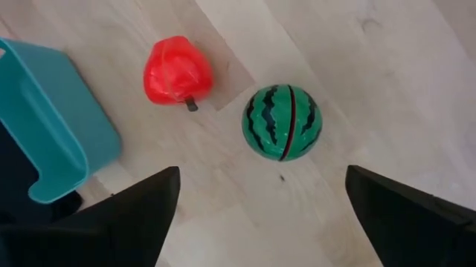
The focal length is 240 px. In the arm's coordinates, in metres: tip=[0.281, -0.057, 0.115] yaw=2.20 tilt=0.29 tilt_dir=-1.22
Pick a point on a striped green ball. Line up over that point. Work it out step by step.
Striped green ball: pixel (281, 122)
Spot straight below the gripper: (279, 136)
Gap right in the image ~ 0.000 m
Gap up in the image ~ 0.011 m
Image right, in the arm's axes = (cos(yaw), sin(yaw)) = (cos(2.20), sin(2.20)) = (-0.589, 0.808)
Image up, in the arm's axes = (-sin(yaw), cos(yaw)) = (-0.808, -0.589)
Move = gap right * image right + gap up * image up = 0.000 * (-0.589, 0.808) + 0.011 * (-0.808, -0.589) = (-0.009, -0.006) m
Target = tip + move = (0.281, -0.057) + (-0.009, -0.006) = (0.272, -0.063) m
Distance to move = sqrt((-0.009)**2 + (-0.006)**2) = 0.011 m
Already lined up (within 0.02 m)? 0.011 < 0.02, so yes
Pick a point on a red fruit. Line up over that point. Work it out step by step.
Red fruit: pixel (177, 70)
Spot straight below the gripper: (279, 136)
Gap right in the image ~ -0.081 m
Gap up in the image ~ 0.044 m
Image right, in the arm's axes = (cos(yaw), sin(yaw)) = (cos(2.20), sin(2.20)) = (-0.589, 0.808)
Image up, in the arm's axes = (-sin(yaw), cos(yaw)) = (-0.808, -0.589)
Move = gap right * image right + gap up * image up = -0.081 * (-0.589, 0.808) + 0.044 * (-0.808, -0.589) = (0.012, -0.091) m
Target = tip + move = (0.281, -0.057) + (0.012, -0.091) = (0.293, -0.148) m
Distance to move = sqrt(0.012**2 + (-0.091)**2) = 0.092 m
Already lined up (within 0.02 m)? 0.092 >= 0.02, so no
